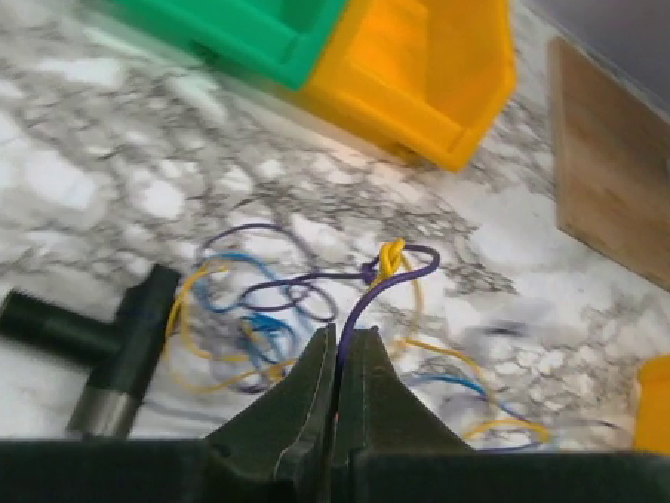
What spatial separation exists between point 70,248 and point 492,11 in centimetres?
30.7

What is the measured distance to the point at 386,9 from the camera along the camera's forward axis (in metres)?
0.44

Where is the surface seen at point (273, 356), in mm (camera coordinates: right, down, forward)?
(-31, 53, 295)

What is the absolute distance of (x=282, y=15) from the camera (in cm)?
37.4

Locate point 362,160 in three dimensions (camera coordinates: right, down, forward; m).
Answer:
(0.018, -0.058, 0.377)

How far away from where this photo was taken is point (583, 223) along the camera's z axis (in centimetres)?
47.8

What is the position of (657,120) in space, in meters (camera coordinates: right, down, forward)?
(0.364, -0.147, 0.633)

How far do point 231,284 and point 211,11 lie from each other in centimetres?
13.8

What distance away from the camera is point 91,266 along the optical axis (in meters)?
0.26

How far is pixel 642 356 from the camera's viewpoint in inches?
18.85

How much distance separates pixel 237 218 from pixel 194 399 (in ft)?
0.32

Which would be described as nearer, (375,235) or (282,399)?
(282,399)

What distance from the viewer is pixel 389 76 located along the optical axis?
1.368 ft

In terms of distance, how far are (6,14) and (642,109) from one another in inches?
23.52

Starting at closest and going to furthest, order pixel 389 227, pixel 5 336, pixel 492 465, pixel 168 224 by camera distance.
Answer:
1. pixel 492 465
2. pixel 5 336
3. pixel 168 224
4. pixel 389 227

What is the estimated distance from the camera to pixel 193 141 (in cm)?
31.5

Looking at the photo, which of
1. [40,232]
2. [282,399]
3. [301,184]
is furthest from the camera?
[301,184]

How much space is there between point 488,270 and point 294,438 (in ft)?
1.14

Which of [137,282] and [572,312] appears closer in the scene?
[137,282]

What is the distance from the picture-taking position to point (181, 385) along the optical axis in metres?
0.27

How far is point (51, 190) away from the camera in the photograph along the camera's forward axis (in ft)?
0.88

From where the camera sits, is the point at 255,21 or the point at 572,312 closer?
the point at 255,21

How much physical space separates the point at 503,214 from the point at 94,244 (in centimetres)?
29.4
